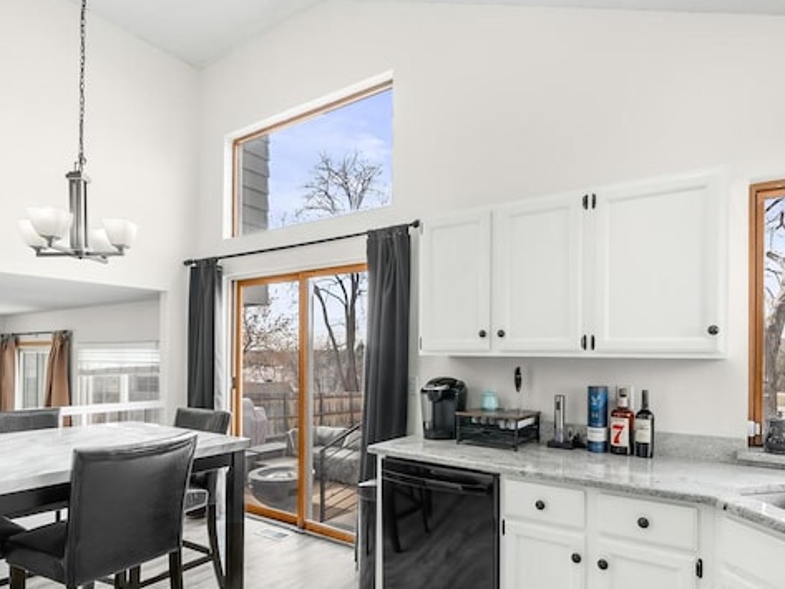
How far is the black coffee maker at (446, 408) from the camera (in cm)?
284.2
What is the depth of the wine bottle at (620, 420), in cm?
243.2
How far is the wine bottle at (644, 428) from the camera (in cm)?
238.3
